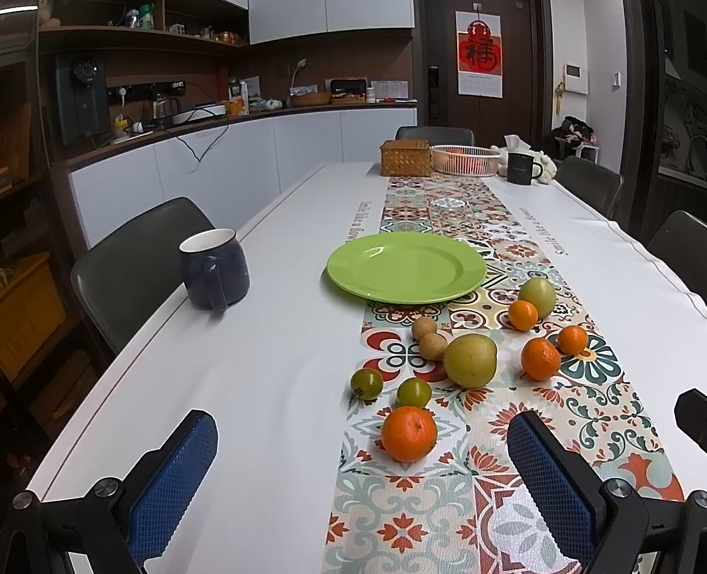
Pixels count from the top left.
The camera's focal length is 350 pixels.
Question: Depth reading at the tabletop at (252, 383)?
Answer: Estimated at 32.4 cm.

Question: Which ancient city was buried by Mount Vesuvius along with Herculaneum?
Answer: Pompeii was buried by the eruption of Mount Vesuvius in AD 79.

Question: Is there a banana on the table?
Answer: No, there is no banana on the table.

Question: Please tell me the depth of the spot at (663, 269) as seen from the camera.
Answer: I'd say 48.6 cm.

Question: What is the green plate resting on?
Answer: The table and its patterned runner

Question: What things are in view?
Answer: Table, plate, fruit, mugs, baskets, chairs, cabinets

